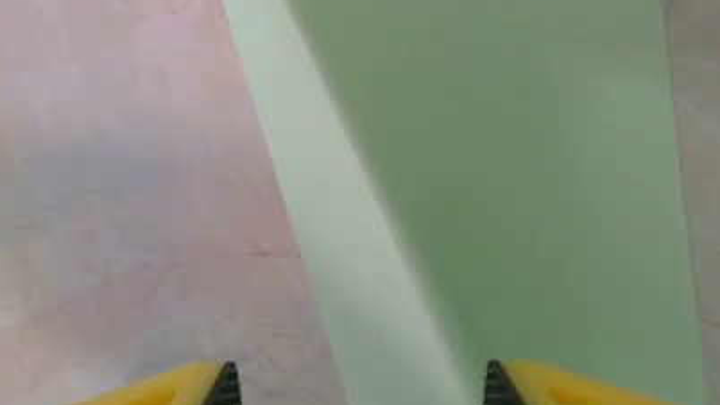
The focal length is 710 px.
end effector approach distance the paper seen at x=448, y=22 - 79 mm.
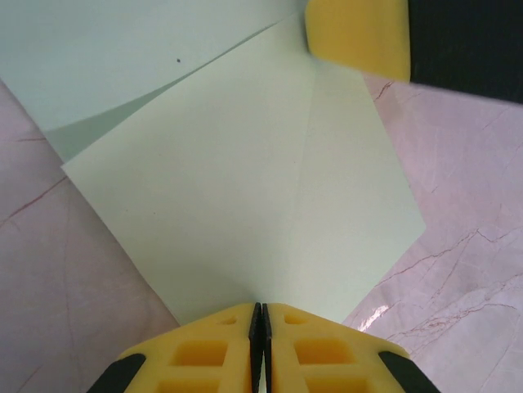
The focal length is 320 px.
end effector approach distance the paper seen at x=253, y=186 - 18 mm.
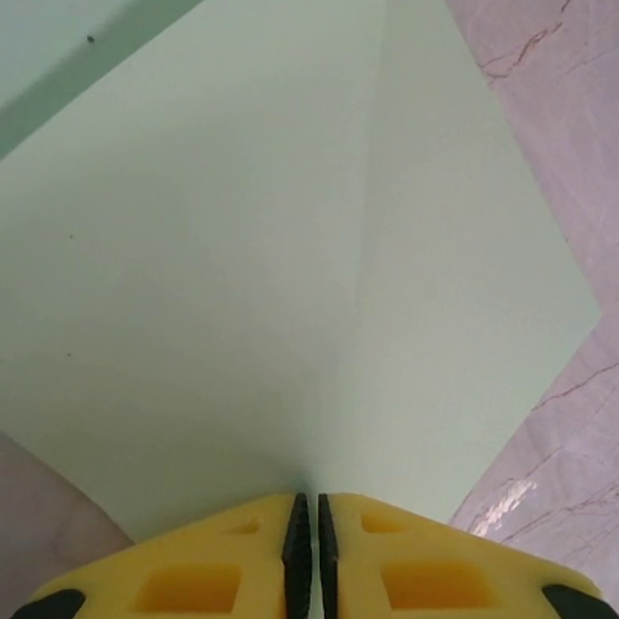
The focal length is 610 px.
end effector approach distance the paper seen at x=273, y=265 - 16 mm.
